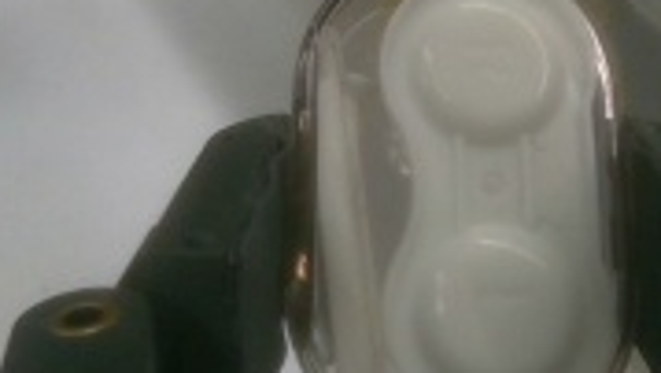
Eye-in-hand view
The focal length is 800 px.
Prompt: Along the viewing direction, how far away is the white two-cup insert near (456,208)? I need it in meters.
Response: Roughly 0.079 meters.

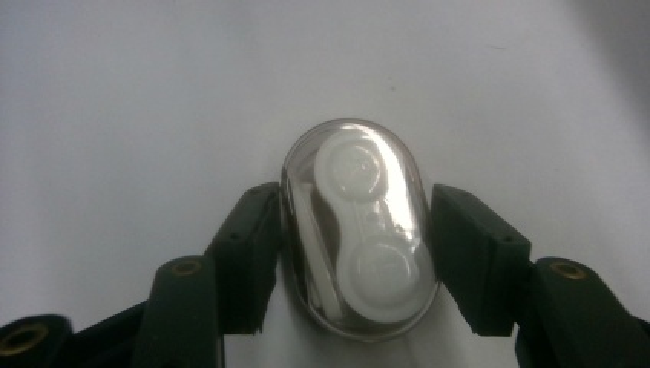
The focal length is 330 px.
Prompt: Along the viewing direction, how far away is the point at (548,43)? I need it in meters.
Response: Roughly 0.129 meters.

